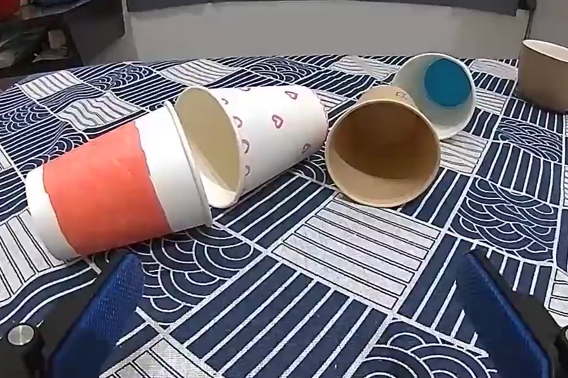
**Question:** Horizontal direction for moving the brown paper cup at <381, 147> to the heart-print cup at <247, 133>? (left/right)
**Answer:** left

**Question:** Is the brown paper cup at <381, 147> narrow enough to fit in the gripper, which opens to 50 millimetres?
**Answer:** no

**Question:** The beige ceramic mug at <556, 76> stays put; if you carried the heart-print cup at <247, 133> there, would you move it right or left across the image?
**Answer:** right

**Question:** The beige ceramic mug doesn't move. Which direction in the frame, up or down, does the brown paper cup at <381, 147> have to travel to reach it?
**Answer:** up

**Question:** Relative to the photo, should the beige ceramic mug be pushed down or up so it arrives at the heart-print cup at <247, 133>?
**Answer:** down

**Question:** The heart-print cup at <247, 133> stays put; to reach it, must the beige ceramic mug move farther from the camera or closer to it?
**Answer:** closer

